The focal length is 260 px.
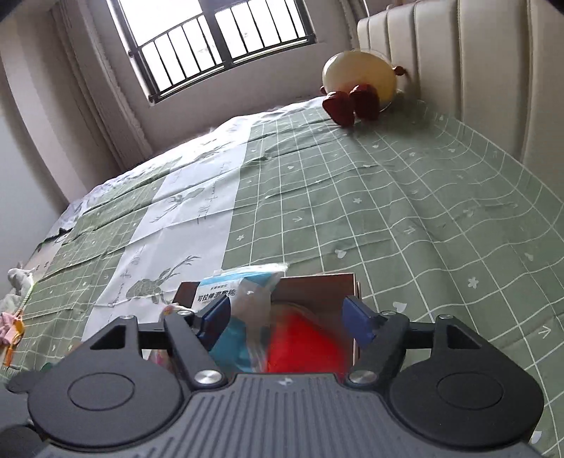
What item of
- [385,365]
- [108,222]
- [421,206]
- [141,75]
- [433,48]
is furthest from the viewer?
[141,75]

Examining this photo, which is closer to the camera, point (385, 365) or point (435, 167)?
point (385, 365)

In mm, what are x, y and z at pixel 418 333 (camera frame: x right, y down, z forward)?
(48, 33, 82)

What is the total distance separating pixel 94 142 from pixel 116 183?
1.144 meters

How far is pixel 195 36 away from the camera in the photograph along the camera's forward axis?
1426 mm

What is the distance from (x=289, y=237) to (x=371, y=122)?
431 mm

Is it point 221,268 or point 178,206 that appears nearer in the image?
point 221,268

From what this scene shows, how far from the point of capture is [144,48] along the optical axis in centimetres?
142.1

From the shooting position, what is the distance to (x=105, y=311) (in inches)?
15.40

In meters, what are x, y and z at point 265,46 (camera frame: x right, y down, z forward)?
(-0.146, -1.407, 1.510)

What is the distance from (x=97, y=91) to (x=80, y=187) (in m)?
0.804

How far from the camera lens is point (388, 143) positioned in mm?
499

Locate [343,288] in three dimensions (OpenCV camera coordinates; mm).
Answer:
(51, 41, 225)

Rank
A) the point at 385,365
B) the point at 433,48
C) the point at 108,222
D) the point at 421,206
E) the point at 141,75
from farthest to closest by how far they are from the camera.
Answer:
the point at 141,75 → the point at 108,222 → the point at 433,48 → the point at 421,206 → the point at 385,365

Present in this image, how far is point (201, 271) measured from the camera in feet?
1.277

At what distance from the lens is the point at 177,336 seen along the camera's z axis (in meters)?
0.076

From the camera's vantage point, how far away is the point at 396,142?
0.493m

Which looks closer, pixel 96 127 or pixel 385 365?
pixel 385 365

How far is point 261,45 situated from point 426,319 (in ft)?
6.521

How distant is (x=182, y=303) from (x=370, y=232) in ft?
0.813

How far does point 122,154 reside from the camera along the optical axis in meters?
1.814

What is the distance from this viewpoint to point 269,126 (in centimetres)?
83.9

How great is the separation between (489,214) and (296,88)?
69.21 inches
